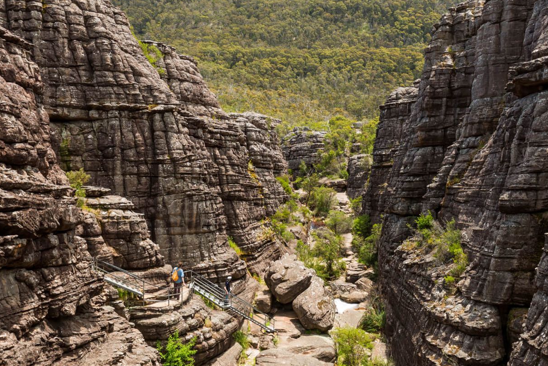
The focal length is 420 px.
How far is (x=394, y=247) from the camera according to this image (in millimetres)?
35153

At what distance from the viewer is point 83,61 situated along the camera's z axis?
2642 cm

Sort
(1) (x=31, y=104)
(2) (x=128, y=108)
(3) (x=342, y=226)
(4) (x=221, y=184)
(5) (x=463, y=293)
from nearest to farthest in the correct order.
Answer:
(1) (x=31, y=104)
(5) (x=463, y=293)
(2) (x=128, y=108)
(4) (x=221, y=184)
(3) (x=342, y=226)

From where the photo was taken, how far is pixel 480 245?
19568 millimetres

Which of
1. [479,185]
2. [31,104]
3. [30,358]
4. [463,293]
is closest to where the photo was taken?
[30,358]

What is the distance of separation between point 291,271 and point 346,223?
28.9m

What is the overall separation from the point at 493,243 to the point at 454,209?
287 inches

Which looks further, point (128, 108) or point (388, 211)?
point (388, 211)

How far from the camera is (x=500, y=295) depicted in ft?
57.7

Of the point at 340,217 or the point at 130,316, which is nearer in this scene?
the point at 130,316

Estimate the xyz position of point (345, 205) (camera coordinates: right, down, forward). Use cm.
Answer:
(1262, 389, 7319)

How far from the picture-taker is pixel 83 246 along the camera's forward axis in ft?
51.8

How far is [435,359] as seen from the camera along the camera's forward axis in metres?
18.2

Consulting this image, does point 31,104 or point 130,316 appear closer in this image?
point 31,104

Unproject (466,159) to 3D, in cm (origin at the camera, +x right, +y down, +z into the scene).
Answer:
(1237, -150, 2647)

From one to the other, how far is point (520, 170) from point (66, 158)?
2484cm

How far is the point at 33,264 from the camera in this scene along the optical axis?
12.7 m

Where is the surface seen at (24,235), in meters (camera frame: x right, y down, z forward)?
(-7.09, 1.50, 12.24)

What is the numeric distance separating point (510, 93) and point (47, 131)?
22.6 m

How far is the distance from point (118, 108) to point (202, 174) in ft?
21.7

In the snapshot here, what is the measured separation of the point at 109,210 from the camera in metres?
21.4

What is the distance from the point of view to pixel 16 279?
12.1 metres

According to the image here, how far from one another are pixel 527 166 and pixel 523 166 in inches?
9.6
